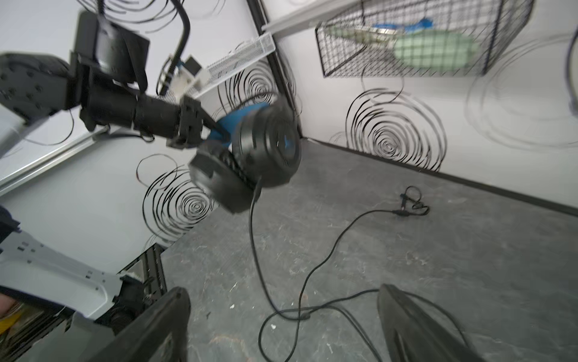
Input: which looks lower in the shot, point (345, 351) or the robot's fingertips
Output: point (345, 351)
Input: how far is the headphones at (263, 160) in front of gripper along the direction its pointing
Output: about 15.8 centimetres
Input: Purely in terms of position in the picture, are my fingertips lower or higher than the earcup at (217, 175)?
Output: lower
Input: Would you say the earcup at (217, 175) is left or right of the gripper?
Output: left
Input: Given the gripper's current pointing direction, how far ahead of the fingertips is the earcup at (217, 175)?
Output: about 15.1 centimetres
